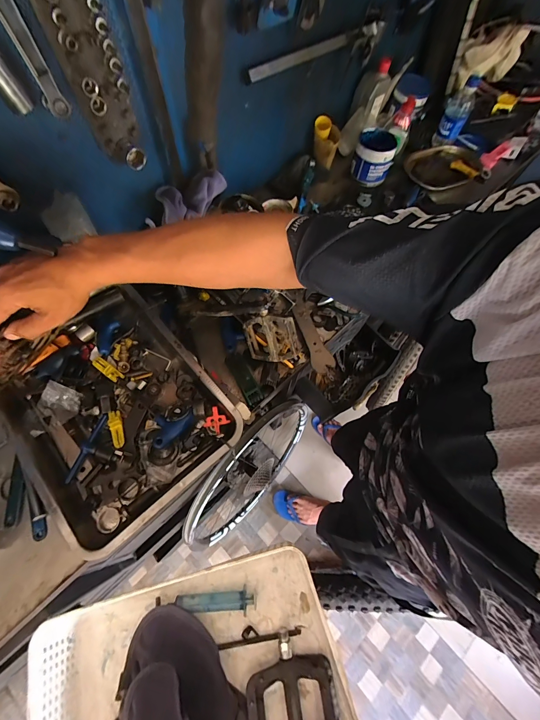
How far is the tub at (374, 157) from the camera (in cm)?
81.7
